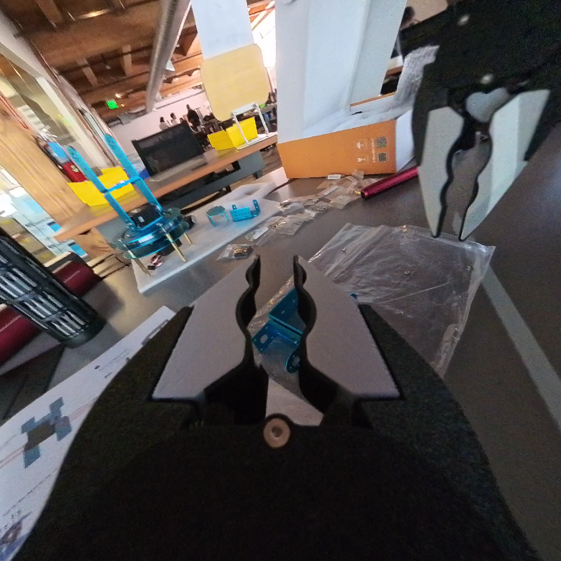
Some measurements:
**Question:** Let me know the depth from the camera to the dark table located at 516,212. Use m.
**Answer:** 0.259m.

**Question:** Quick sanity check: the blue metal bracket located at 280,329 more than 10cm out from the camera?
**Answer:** Yep.

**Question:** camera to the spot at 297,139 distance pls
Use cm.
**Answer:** 52.5cm.

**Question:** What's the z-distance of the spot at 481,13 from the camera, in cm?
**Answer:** 15.6cm.

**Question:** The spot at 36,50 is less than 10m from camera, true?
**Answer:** Yep.

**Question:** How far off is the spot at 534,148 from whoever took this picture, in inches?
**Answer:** 6.2in.

